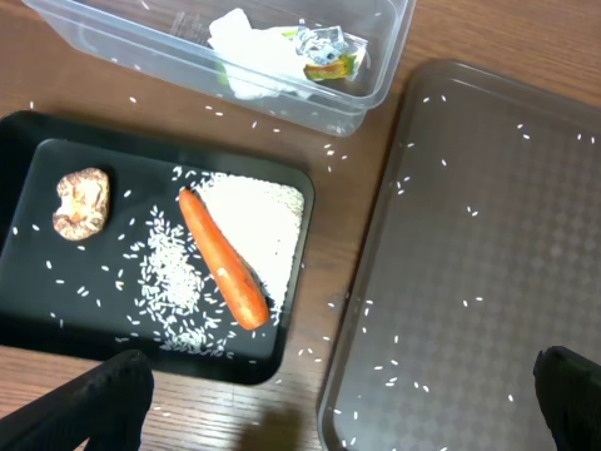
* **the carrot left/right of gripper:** left
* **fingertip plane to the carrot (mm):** 220
